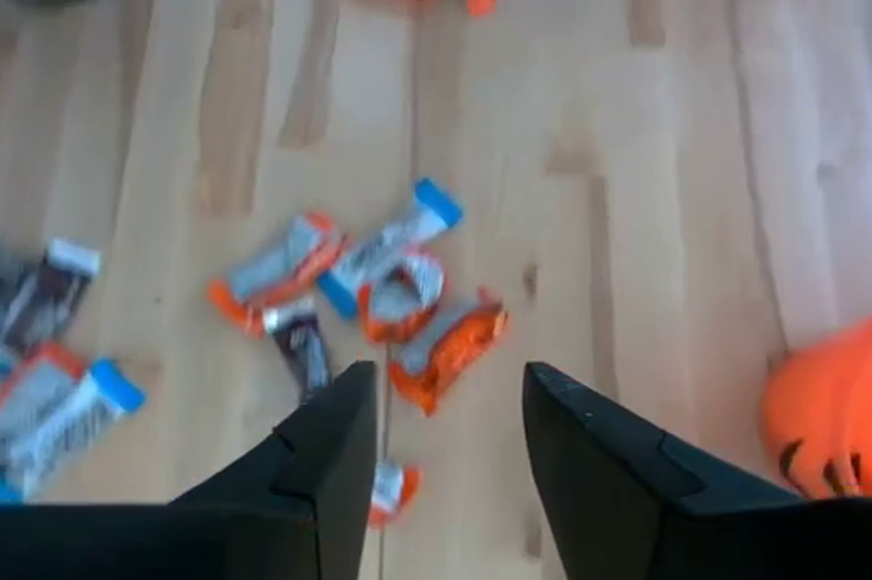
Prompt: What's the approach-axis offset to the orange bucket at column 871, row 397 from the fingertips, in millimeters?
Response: 89

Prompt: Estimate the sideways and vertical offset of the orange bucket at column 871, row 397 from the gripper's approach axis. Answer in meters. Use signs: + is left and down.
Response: (-0.168, 0.053)

